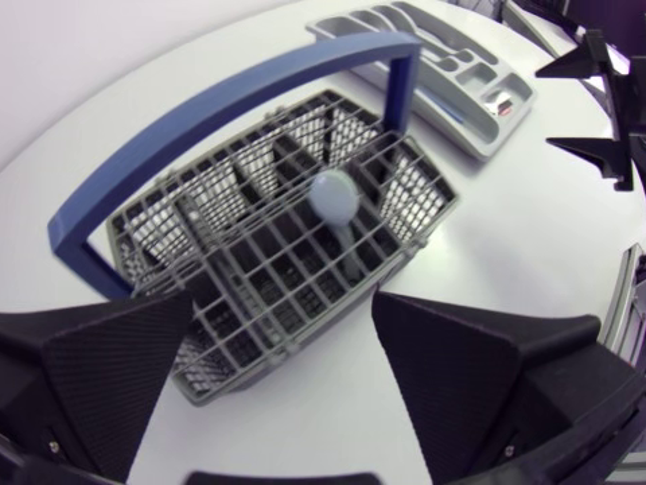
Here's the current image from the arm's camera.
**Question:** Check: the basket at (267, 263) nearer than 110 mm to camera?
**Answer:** no

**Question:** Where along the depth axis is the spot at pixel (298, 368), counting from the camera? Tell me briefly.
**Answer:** The spot at pixel (298, 368) sits about 261 mm away.

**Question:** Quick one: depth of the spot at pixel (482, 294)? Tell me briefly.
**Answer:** Estimated at 295 mm.

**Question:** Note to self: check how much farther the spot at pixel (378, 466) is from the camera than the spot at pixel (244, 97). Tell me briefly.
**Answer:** Around 128 mm, I think.

